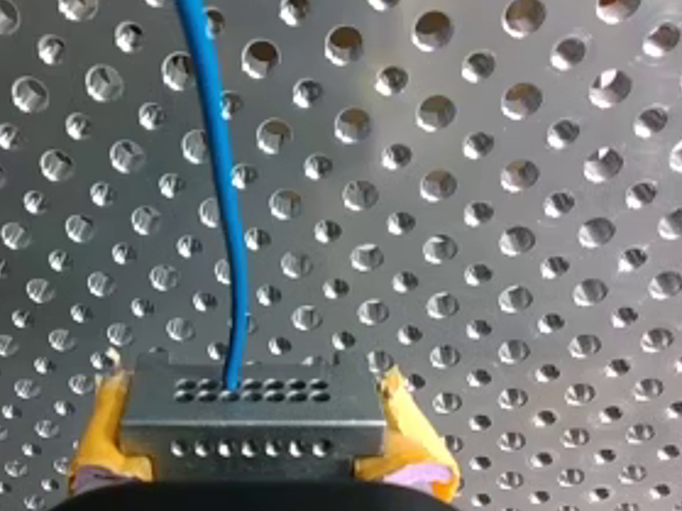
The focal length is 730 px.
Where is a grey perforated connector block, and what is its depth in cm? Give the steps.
Location: (289, 429)
Edges: (123, 418), (382, 418)
Apparent span = 382 - 123 = 259 px
Real span ~ 4.0 cm
Distance from the camera = focal length * real span / apparent span = 730 * 4.0 / 259 = 11.3 cm
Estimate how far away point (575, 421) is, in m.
0.240
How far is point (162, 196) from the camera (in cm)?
20.4
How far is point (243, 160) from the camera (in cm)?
19.5
